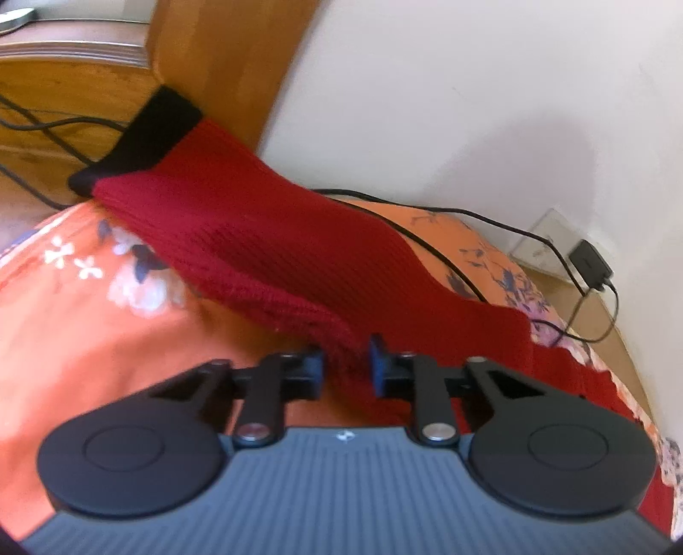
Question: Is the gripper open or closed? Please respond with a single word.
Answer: Open

Question: What's the distance to the black charger @ (591, 261) from the camera position? Use a full sentence.
Answer: The black charger @ (591, 261) sits 370 millimeters from the camera.

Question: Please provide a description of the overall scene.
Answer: A red garment with a black end on its sleeve lies across an orange fabric decorated with flowers, next to a white wall. A black charger is plugged into a wall socket, and dark cables run behind the garment. The black and grey gripper is visible in the foreground.

Question: Checking: how far is the black charger @ (591, 261) from the black cuff @ (150, 137)? Use a full sentence.
Answer: The black charger @ (591, 261) and the black cuff @ (150, 137) sit about 544 millimeters from each other.

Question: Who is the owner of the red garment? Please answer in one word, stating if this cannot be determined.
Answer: Undeterminable

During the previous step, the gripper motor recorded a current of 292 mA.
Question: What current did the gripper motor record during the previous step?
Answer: The gripper motor recorded a current of 292 mA.

